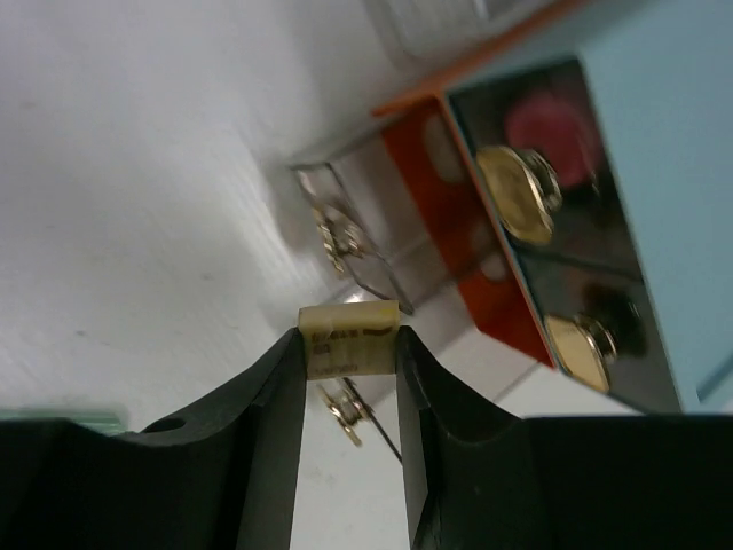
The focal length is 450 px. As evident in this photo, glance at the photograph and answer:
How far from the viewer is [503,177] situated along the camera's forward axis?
0.530 feet

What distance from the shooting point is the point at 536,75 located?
138mm

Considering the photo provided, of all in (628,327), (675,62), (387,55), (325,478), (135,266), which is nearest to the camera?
(675,62)

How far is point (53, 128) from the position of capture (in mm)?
197

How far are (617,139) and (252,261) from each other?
0.587ft

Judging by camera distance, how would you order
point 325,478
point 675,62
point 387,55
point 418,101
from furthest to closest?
1. point 325,478
2. point 387,55
3. point 418,101
4. point 675,62

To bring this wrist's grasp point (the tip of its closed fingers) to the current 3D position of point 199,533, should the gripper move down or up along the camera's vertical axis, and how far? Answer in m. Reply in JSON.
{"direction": "down", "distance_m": 0.016}

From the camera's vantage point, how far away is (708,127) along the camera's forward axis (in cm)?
15.1

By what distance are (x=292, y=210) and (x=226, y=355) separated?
8.8cm

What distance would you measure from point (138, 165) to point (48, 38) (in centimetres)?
6.0

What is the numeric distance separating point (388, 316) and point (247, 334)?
0.131m

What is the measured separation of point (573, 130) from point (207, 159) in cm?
16.8

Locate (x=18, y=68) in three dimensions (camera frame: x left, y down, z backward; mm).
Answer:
(147, -88, -189)

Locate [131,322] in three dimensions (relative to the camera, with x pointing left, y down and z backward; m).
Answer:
(0.119, 0.022, -0.226)

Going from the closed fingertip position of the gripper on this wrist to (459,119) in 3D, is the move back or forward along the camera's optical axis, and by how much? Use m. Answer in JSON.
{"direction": "forward", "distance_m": 0.036}

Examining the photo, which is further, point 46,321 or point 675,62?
point 46,321

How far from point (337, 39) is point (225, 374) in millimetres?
191

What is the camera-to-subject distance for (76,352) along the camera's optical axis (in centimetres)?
21.8

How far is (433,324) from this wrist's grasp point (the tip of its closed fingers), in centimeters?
15.9

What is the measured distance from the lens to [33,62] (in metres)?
0.190

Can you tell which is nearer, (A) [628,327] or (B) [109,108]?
(A) [628,327]

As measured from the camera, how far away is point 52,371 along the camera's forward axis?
0.708 ft

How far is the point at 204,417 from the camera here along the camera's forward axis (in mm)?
78

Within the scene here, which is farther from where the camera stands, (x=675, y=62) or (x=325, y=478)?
(x=325, y=478)

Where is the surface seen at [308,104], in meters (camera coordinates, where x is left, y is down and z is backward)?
(0.032, -0.092, -0.239)

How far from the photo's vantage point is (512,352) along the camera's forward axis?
1.097 feet

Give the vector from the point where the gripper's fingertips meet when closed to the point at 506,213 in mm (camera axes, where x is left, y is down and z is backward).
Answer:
(-58, -44, -25)
